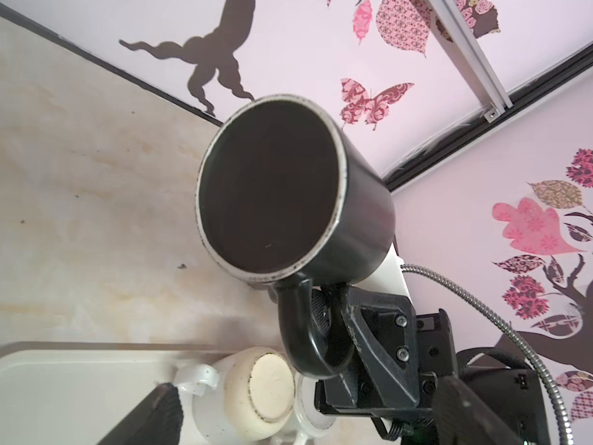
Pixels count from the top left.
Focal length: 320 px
(1) how far in front of the tool tip is the black mug at (293, 200), along the approach
Report lengths in m. Digits only.
Solution: 0.06
(2) For alignment with the black mug at (293, 200), how should the TCP move across and up or down in its own frame? Report lengths in m. Digits only. Count right and down as positive.
Solution: +0.00, -0.03
(3) What's the sideways correction so the jaws line up with the white mug at (244, 389)? Report lengths in m. Digits only. Positive means right.
Solution: -0.06
(4) What is the depth gap between the gripper fingertips and the white mug at (244, 389), along the approach direction only? Report lengths in m. Digits only.
Solution: 0.16
